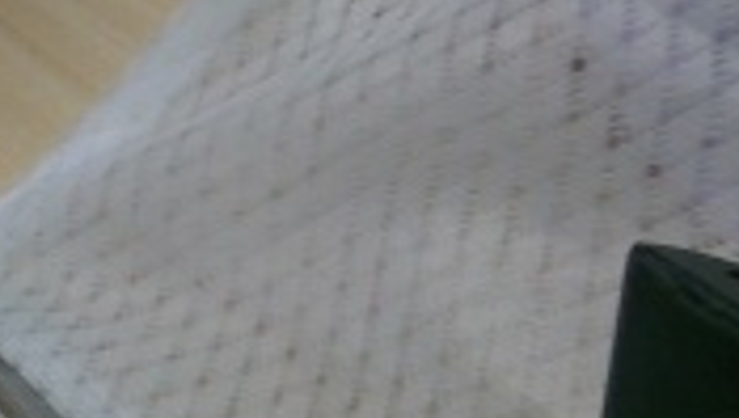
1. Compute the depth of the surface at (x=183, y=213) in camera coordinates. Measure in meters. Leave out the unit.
0.166
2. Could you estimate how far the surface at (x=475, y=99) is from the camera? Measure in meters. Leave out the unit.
0.161
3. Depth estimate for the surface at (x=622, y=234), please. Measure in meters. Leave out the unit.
0.151
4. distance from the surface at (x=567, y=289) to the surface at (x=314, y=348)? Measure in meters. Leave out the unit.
0.039
